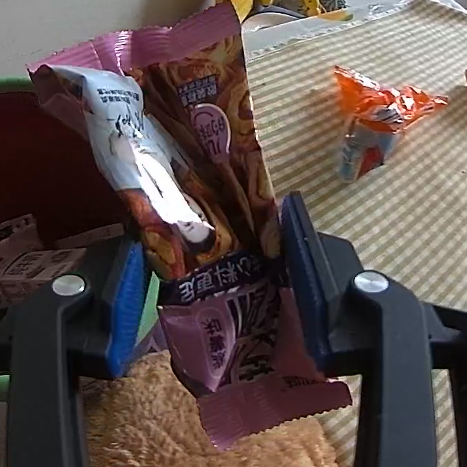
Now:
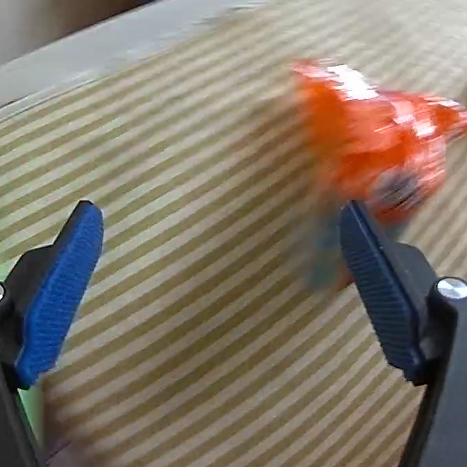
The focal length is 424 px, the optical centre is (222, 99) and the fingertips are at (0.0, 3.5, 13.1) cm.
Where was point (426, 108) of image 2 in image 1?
[410, 92]
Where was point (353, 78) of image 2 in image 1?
[368, 78]
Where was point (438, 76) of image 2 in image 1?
[426, 85]
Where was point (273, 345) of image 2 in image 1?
[322, 212]
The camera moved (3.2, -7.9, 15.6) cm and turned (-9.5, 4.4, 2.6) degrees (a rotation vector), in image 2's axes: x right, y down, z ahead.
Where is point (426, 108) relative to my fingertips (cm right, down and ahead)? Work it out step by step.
Same point in image 1: (410, 92)
Lens distortion: large, but it has little effect on this depth
Without the rotation = (410, 92) rotated by (9.5, -4.4, -2.6) degrees = (373, 14)
Shift in y = 14 − 108 = -94 px
Pixels from centre = 14 − 99 = -85 px
Depth = (focal length × move down − pixels from centre × move ahead) ÷ shift = (424 × (-7.9) − (-85) × 15.6) ÷ (-94) = (-3349.6 − (-1326)) ÷ (-94) = -2023.6 ÷ (-94) = 21.5 cm
Right of the camera ≈ 11.3 cm
Down from the camera ≈ 0.5 cm
From the fingertips = (right, down, depth) − fingertips = (11.3, 0.5, 21.5) − (0.0, 3.5, 13.1) = (11.3, -3.0, 8.4) cm
If I closed now, would that point be between the fingertips? no
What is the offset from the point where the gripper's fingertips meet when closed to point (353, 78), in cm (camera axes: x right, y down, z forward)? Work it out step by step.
Same point in image 1: (368, 78)
Lens distortion: small
Without the rotation = (368, 78) rotated by (9.5, -4.4, -2.6) degrees = (333, 2)
Shift in y = 2 − 78 = -76 px
Pixels from centre = 2 − 99 = -97 px
Depth = (focal length × move down − pixels from centre × move ahead) ÷ shift = (424 × (-7.9) − (-97) × 15.6) ÷ (-76) = (-3349.6 − (-1513.2)) ÷ (-76) = -1836.4 ÷ (-76) = 24.2 cm
Right of the camera ≈ 7.7 cm
Down from the camera ≈ -1.2 cm
From the fingertips = (right, down, depth) − fingertips = (7.7, -1.2, 24.2) − (0.0, 3.5, 13.1) = (7.7, -4.7, 11.1) cm
If I closed now, would that point be between the fingertips? no
